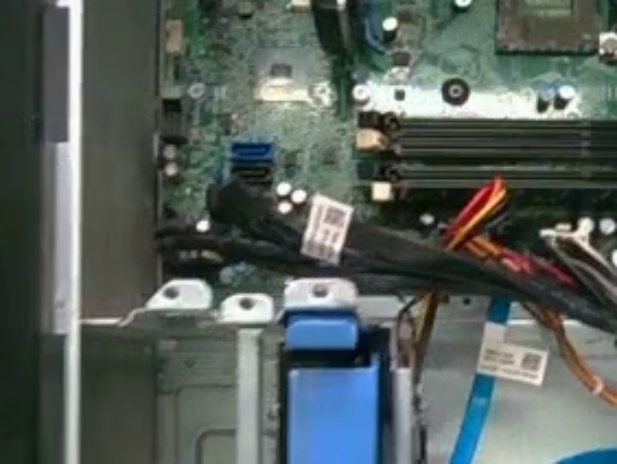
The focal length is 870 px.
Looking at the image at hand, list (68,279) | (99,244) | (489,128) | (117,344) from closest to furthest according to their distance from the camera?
(68,279) < (99,244) < (117,344) < (489,128)

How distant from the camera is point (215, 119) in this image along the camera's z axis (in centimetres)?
36.9

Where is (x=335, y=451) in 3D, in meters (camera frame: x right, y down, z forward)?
(0.007, 0.053, 0.208)

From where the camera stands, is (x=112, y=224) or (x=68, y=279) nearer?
(x=68, y=279)

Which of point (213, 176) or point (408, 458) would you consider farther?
point (213, 176)

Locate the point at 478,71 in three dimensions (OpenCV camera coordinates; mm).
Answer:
(70, -66, 363)

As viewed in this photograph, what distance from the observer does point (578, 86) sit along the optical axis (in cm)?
35.8

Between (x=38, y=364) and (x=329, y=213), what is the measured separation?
0.11m

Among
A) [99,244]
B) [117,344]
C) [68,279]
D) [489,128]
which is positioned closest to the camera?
[68,279]

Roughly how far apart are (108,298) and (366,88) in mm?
144

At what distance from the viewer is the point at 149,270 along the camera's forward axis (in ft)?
1.15

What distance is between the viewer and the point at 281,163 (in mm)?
364

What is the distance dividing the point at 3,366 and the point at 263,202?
0.417 ft

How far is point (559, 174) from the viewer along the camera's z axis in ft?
1.11

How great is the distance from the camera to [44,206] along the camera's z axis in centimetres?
20.9

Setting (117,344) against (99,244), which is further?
(117,344)

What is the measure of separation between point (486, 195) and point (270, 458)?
0.12 m

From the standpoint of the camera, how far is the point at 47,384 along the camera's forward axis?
0.20m

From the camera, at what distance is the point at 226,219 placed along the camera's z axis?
0.34 m

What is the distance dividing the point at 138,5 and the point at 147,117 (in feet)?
0.13

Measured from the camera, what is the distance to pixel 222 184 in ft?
1.08

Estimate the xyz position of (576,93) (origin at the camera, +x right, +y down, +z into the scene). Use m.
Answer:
(0.111, -0.057, 0.356)

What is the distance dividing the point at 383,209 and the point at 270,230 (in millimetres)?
73
